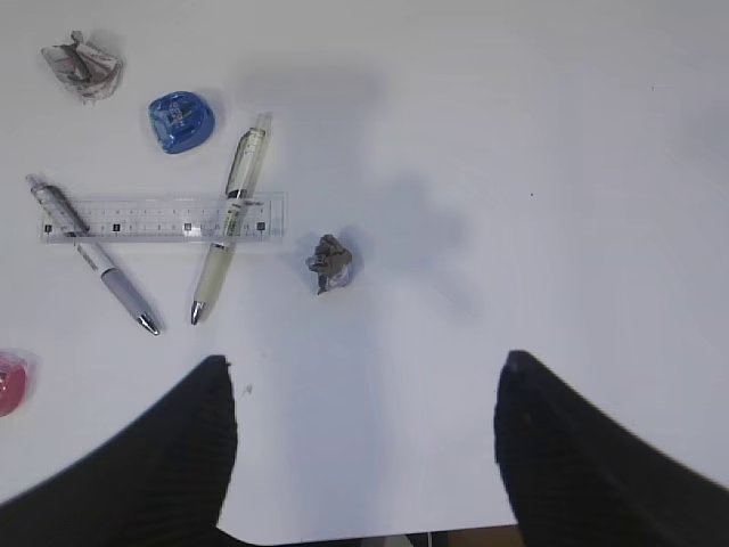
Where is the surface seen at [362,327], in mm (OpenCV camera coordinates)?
(-3, 49, 363)

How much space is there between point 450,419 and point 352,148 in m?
0.19

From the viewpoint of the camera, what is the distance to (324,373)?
0.36 m

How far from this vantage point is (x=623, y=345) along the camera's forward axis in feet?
1.12

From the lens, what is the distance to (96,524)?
0.06 meters

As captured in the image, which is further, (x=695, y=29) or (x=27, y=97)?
(x=27, y=97)

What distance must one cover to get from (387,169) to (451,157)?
0.140 ft

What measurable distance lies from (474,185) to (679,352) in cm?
15.9

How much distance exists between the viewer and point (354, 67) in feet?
1.26

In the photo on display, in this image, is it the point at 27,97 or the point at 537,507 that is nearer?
the point at 537,507

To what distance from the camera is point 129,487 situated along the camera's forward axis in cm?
7.3

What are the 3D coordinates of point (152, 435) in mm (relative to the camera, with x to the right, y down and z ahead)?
(-33, 28, 86)

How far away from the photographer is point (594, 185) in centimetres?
35.5

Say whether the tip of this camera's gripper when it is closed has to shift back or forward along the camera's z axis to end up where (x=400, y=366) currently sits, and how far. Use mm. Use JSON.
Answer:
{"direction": "forward", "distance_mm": 237}

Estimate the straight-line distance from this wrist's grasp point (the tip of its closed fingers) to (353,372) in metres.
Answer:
0.25

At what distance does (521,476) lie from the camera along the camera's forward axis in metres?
0.10

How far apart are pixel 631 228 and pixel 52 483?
34.7 cm

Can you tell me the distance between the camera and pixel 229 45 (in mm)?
398

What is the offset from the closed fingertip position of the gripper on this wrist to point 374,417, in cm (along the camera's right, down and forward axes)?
(0.6, 8.0, 23.5)

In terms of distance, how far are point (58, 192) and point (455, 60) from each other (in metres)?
0.29

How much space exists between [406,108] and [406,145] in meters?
0.03

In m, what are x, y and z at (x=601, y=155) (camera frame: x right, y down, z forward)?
(0.149, -0.061, 0.357)

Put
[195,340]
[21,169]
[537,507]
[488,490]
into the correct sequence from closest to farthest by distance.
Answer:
[537,507], [488,490], [195,340], [21,169]

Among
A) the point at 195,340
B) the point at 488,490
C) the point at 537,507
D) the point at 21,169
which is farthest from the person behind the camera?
the point at 21,169

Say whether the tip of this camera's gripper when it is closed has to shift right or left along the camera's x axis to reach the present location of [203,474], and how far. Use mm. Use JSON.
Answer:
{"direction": "left", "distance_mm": 28}

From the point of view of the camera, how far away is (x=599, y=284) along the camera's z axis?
34.8cm
